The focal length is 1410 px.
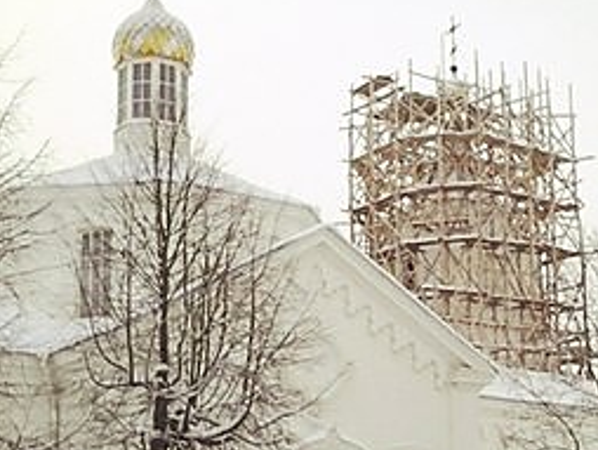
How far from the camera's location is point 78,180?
117 ft

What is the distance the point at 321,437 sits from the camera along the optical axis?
29860 millimetres

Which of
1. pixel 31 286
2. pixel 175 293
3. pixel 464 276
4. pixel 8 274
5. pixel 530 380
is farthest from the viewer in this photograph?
pixel 464 276

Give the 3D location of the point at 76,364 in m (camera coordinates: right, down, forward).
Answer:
(-4.50, 2.83, 28.83)

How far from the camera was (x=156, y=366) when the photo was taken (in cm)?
2528

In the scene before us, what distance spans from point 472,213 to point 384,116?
560cm

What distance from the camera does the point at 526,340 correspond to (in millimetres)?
47757

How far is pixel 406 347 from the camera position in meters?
32.4

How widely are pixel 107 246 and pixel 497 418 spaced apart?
1334 cm

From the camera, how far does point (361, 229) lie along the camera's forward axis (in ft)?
169

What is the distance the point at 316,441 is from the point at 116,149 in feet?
41.0

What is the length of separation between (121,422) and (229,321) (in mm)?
2968

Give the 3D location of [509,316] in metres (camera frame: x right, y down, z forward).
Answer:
(7.18, 3.12, 47.55)

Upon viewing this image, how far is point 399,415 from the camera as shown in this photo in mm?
31870

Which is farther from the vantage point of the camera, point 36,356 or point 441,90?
point 441,90

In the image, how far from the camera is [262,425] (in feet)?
82.3

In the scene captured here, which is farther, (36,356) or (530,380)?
(530,380)

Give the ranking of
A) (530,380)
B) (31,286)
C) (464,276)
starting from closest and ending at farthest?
1. (31,286)
2. (530,380)
3. (464,276)

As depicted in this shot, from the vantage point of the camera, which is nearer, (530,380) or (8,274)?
(8,274)

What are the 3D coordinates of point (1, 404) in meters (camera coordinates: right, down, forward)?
(-5.92, 3.58, 28.37)

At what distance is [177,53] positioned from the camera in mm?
38437

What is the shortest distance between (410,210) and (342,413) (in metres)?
19.2

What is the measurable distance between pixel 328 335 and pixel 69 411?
19.5 ft
